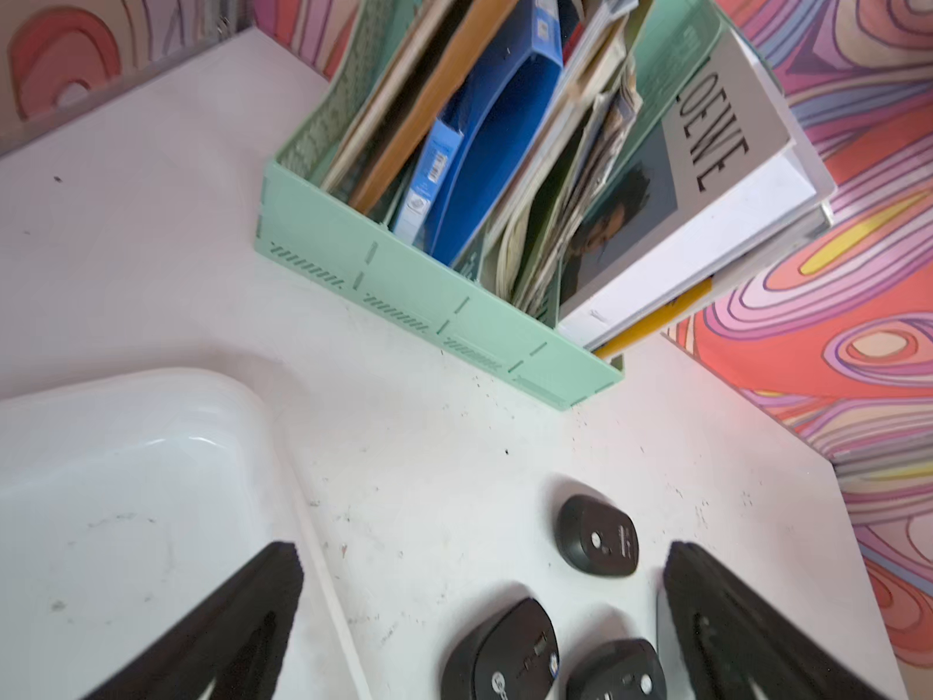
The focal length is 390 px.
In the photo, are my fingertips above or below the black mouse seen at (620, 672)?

The fingertips appear above the black mouse seen at (620, 672) in the photo.

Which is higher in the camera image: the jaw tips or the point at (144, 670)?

The jaw tips are higher in the camera image.

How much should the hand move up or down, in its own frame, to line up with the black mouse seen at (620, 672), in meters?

Jog 0.250 m down.

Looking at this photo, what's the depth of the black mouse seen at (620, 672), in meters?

Its depth is about 0.293 m.

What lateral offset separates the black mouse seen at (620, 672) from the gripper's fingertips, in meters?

Best guess: 0.105 m right.

